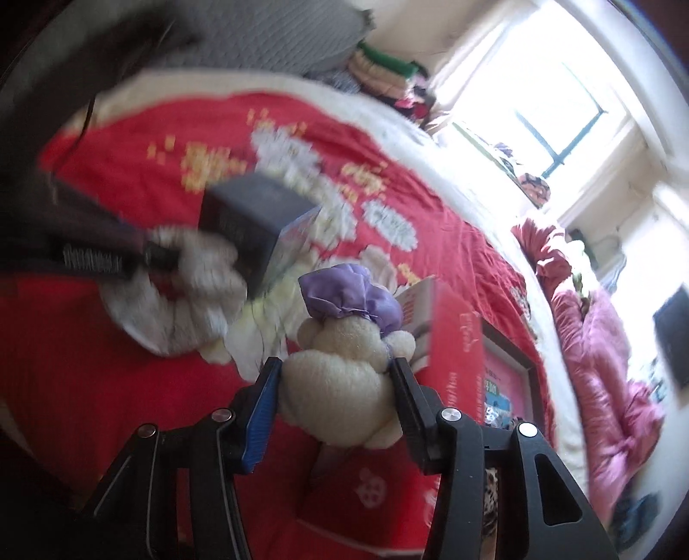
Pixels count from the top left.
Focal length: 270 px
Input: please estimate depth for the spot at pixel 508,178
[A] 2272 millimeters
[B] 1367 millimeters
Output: [A]
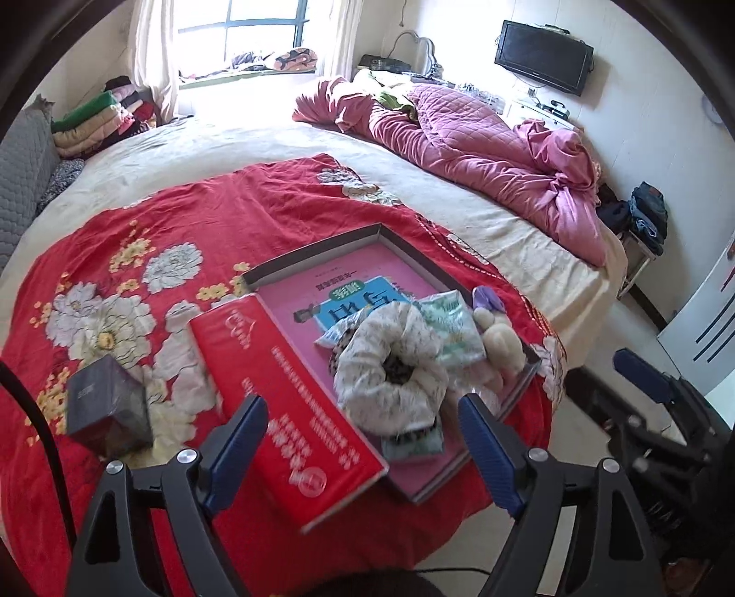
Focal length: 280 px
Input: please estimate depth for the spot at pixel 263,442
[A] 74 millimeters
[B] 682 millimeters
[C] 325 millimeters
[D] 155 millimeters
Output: [D]
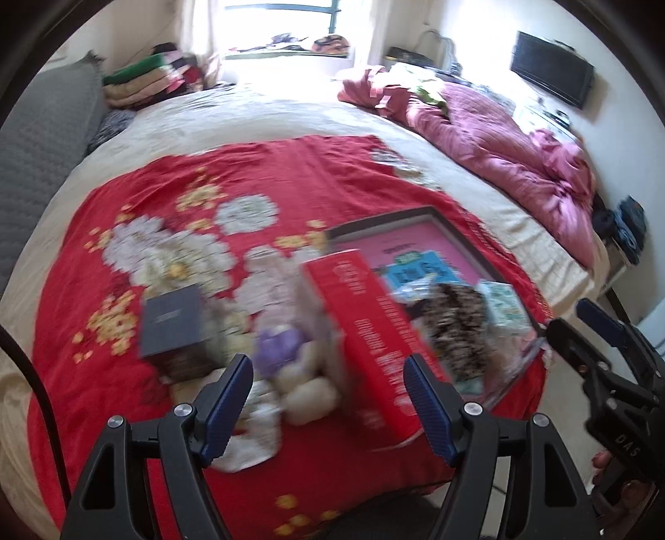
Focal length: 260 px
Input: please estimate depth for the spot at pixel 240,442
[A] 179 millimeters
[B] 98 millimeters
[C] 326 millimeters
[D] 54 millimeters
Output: [A]
